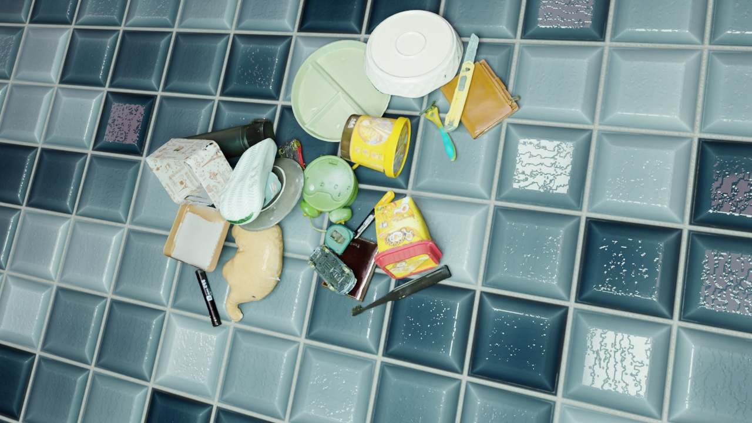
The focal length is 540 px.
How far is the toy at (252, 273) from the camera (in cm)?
112.3
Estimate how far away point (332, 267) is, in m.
1.057
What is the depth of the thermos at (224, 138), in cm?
121.3
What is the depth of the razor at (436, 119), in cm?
107.9
